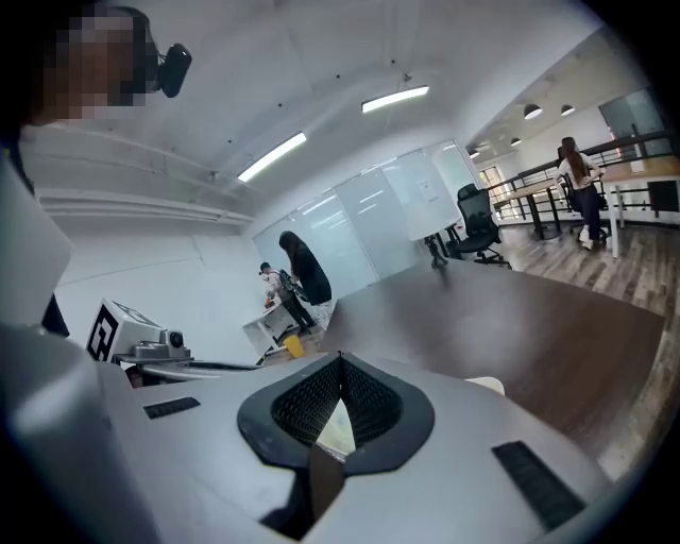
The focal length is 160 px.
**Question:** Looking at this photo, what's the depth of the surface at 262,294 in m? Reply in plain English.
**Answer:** The distance from the camera to the surface at 262,294 is 3.17 m.

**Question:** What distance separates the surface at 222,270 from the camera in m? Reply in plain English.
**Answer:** The z-distance from the camera to the surface at 222,270 is 2.51 m.

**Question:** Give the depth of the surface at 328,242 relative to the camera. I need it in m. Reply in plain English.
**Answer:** The z-distance from the camera to the surface at 328,242 is 3.19 m.

